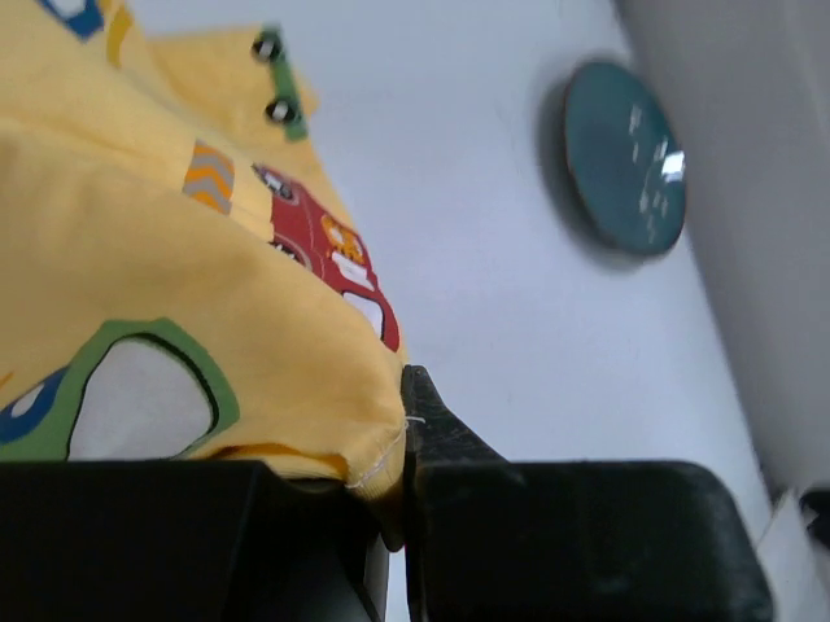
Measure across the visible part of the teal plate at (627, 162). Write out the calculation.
Actual size ≈ 20.5 cm
Opposite edges: (583, 65), (664, 252)
Size in pixels = sqrt((664 - 583)^2 + (252 - 65)^2) = 204 px
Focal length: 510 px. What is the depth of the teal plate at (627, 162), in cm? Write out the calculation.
Depth = focal length * actual size / size in pixels = 510 * 20.5 / 204 = 51.2 cm
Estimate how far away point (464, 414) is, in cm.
37.3
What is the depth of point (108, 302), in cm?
16.2
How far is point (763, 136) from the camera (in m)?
0.580
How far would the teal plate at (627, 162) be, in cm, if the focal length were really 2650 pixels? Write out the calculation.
Depth = focal length * actual size / size in pixels = 2650 * 20.5 / 204 = 266.3 cm
